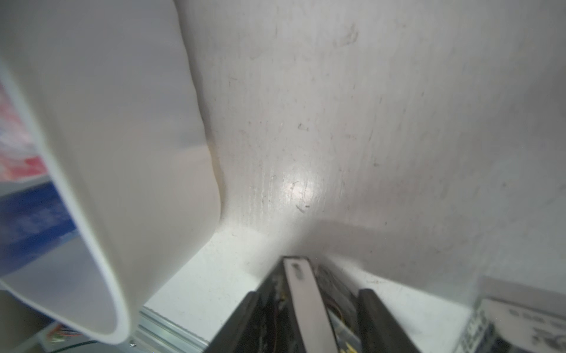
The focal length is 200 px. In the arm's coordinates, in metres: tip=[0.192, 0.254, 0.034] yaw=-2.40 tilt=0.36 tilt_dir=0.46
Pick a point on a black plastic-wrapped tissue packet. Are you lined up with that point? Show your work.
Black plastic-wrapped tissue packet: pixel (302, 305)
Where the gripper would land: (301, 296)
Error right in the image ≈ 0.005 m
Error up in the image ≈ 0.014 m, ignoring height (the point only appears below the landing spot because of the viewpoint)
Image right, in the arm's axes = (cos(yaw), sin(yaw)) = (cos(-2.40), sin(-2.40)) = (-0.737, -0.675)
Image up, in the arm's axes = (-sin(yaw), cos(yaw)) = (0.675, -0.737)
Move = error right × image right + error up × image up = 0.005 × (-0.737, -0.675) + 0.014 × (0.675, -0.737) = (0.006, -0.014) m
Target = tip + move = (0.192, 0.254) + (0.006, -0.014) = (0.198, 0.240) m
Distance to move = √(0.006² + (-0.014)²) = 0.015 m
Lined up (within 0.02 m)? 0.015 < 0.02, so yes
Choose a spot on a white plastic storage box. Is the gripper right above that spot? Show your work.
White plastic storage box: pixel (129, 138)
Where the gripper would land: (301, 296)
Error right in the image ≈ -0.054 m
Error up in the image ≈ 0.070 m
Image right, in the arm's axes = (cos(yaw), sin(yaw)) = (cos(-2.40), sin(-2.40)) = (-0.737, -0.675)
Image up, in the arm's axes = (-sin(yaw), cos(yaw)) = (0.675, -0.737)
Move = error right × image right + error up × image up = -0.054 × (-0.737, -0.675) + 0.070 × (0.675, -0.737) = (0.087, -0.015) m
Target = tip + move = (0.192, 0.254) + (0.087, -0.015) = (0.279, 0.239) m
Distance to move = √(0.087² + (-0.015)²) = 0.088 m
Lined up (within 0.02 m)? 0.088 ≥ 0.02, so no
